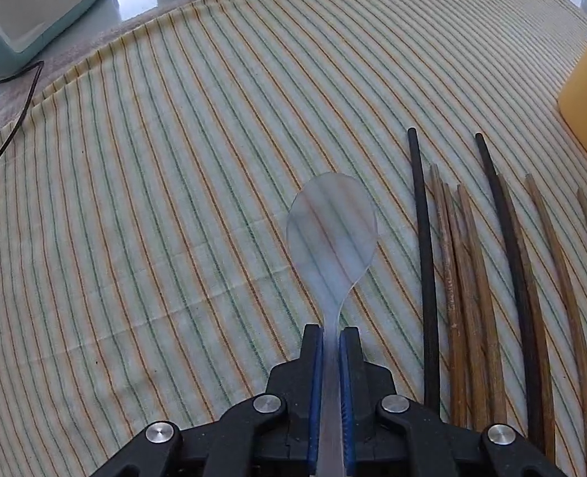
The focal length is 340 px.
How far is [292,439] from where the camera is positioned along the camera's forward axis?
0.223 ft

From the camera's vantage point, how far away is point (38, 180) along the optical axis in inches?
6.22

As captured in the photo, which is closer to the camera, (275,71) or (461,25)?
(275,71)

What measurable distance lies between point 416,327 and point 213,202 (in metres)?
0.101

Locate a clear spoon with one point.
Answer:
(331, 232)

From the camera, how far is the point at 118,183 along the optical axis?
155 millimetres

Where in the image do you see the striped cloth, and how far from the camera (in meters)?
(132,203), 0.151 meters

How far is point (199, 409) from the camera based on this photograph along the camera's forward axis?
0.118m

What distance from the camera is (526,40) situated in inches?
8.16

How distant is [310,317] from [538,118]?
0.190 m

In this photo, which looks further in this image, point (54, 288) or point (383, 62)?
point (383, 62)

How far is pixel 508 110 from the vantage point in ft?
0.567

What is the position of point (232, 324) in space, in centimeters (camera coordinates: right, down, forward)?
(-2.4, 3.3, 13.0)

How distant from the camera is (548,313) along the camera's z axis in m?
0.127

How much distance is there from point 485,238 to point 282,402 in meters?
0.120

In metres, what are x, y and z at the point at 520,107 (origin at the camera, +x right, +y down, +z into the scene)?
(0.143, -0.087, 0.175)

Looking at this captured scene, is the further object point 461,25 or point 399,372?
point 461,25

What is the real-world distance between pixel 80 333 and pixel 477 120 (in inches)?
9.05

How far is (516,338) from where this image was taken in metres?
0.124
